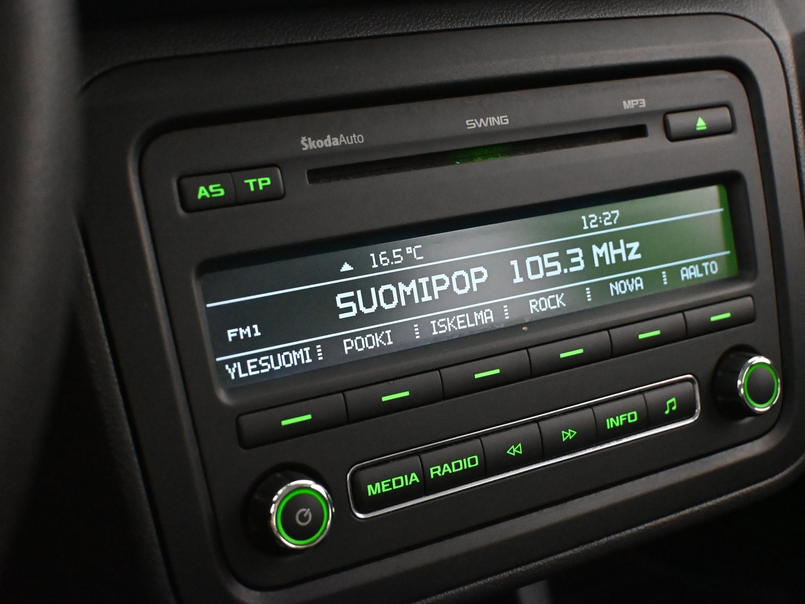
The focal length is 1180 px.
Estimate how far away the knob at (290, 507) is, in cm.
33.0
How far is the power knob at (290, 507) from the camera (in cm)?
33.0
